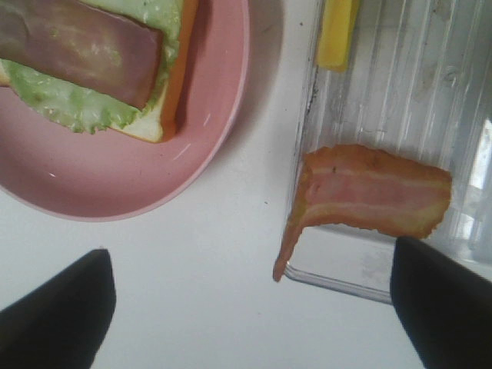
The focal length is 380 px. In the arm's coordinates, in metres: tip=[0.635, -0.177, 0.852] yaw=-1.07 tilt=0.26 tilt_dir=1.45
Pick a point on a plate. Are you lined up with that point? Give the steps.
Plate: pixel (103, 176)
Spot straight below the gripper: (281, 186)
Gap right in the image ≈ -0.112 m
Gap up in the image ≈ 0.001 m
Image right, in the arm's axes = (cos(yaw), sin(yaw)) = (cos(-1.07), sin(-1.07)) = (0.480, -0.877)
Image up, in the arm's axes = (-sin(yaw), cos(yaw)) = (0.877, 0.480)
Move = gap right · image right + gap up · image up = -0.112 · (0.480, -0.877) + 0.001 · (0.877, 0.480) = (-0.053, 0.099) m
Goal = tip + move = (0.635, -0.177) + (-0.053, 0.099) = (0.582, -0.078) m
Distance to move = √((-0.053)² + 0.099²) = 0.112 m
Lined up (within 0.02 m)? 0.112 ≥ 0.02, so no
